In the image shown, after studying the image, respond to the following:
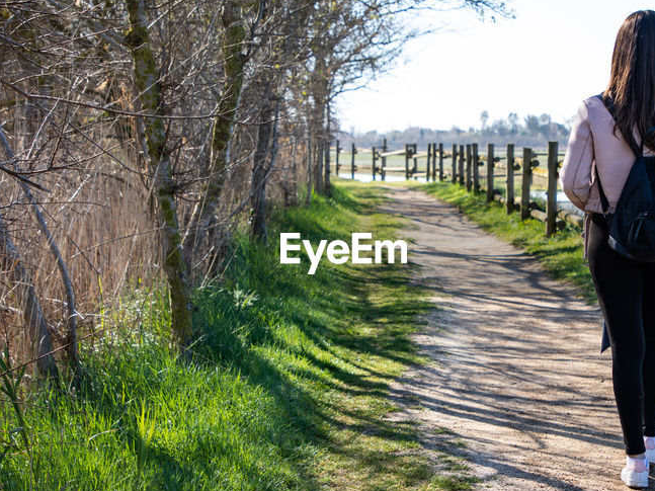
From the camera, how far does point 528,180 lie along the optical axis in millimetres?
17444

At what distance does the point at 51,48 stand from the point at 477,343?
5.07 meters

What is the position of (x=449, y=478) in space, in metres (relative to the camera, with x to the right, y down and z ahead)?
(0.63, 1.21, 4.67)

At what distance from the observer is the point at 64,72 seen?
5787 millimetres

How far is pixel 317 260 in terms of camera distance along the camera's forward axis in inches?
478

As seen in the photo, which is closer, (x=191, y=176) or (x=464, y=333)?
(x=191, y=176)

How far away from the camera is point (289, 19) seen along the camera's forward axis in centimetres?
880

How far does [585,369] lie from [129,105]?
153 inches

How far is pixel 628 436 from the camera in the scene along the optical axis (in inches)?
168

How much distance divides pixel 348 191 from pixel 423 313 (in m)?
21.8

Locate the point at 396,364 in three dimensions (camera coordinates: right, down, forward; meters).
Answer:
(0.56, 0.97, 7.35)

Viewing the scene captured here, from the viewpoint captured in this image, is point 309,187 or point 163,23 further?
point 309,187

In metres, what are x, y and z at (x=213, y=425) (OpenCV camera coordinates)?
(-0.59, 0.95, 4.91)

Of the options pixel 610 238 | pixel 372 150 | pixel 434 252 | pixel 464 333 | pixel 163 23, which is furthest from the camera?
pixel 372 150

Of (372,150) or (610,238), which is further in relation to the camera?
(372,150)

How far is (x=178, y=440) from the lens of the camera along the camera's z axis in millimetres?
4655

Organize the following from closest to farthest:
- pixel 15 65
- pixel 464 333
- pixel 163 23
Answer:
pixel 15 65 < pixel 163 23 < pixel 464 333

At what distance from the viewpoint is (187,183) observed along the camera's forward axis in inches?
240

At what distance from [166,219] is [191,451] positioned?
214 cm

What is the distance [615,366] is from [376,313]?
18.3 ft

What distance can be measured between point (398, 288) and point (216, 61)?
203 inches

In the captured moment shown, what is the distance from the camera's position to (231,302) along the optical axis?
7.80 m

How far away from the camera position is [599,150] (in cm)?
415
